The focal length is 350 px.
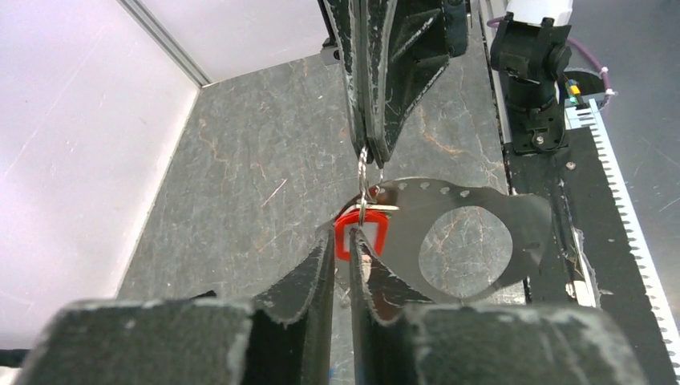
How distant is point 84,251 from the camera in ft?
2.114

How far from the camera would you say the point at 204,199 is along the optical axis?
70.1 centimetres

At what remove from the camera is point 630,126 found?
1.513ft

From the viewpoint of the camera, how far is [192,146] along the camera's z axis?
0.810 m

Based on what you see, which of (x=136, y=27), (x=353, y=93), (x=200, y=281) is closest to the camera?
(x=353, y=93)

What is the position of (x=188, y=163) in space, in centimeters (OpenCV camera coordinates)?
(-35.4, -6.9, 78.1)

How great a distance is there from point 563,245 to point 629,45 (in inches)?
13.71

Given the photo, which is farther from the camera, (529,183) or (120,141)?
(120,141)

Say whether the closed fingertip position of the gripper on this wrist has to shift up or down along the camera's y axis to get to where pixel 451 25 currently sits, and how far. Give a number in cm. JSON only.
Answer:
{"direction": "up", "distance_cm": 9.7}

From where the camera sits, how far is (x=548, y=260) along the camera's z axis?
41.9 cm

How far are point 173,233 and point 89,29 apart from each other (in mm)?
449

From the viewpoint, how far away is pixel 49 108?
617 mm

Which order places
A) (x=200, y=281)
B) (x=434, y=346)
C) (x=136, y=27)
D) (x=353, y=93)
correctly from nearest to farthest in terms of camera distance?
(x=434, y=346) < (x=353, y=93) < (x=200, y=281) < (x=136, y=27)

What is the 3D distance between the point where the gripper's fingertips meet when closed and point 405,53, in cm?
8.5

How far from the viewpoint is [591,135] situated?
471 millimetres

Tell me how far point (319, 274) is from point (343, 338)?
40.3 cm

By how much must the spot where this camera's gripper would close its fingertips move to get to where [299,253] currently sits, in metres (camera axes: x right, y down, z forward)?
(-0.071, 0.077, 0.404)

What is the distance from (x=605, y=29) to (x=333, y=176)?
1.649ft

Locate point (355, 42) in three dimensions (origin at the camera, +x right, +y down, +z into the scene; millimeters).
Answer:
(4, -54, 124)

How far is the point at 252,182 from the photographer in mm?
674

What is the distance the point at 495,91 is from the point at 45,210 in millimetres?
795

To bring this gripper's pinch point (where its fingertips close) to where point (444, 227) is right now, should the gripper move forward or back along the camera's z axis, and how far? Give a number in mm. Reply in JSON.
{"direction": "forward", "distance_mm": 338}

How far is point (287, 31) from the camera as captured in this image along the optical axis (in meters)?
0.814

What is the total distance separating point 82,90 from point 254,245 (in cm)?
46.7

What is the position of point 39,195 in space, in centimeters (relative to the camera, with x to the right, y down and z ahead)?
(-52.5, 0.3, 58.9)

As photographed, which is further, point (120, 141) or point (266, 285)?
point (120, 141)
